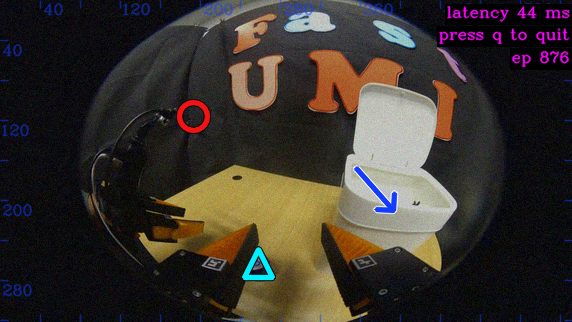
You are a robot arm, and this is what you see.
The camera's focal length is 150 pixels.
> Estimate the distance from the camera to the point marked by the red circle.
62.1 cm
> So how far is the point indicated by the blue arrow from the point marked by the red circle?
88.5 cm
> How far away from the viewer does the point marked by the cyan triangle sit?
21.7 cm
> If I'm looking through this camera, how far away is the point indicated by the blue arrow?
12.4 cm
